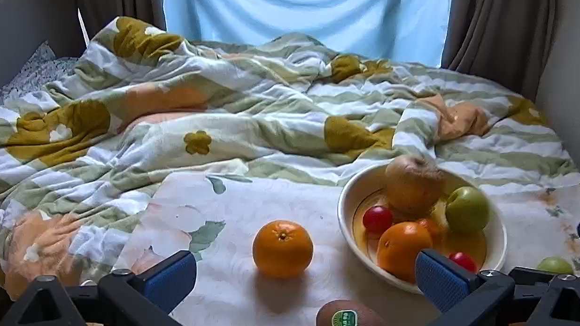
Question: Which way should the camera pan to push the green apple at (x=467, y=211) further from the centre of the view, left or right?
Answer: left

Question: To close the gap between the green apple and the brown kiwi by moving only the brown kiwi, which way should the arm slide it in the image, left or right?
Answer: right

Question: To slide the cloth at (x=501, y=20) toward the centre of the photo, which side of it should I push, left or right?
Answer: right

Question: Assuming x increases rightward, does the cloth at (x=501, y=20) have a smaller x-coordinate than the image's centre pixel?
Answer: no

